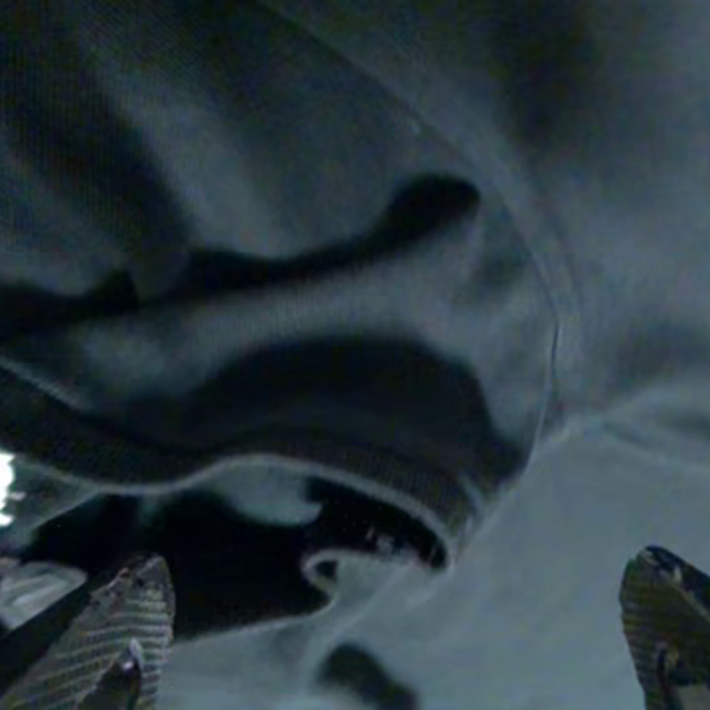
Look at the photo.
- Looking through the wrist camera, do I go up or down to face the black fabric at (426, 298) head-on?
- Up.
- Looking down the gripper's axis, how far ahead of the tips is the black fabric at (426, 298)? Round it.
- 8 centimetres.
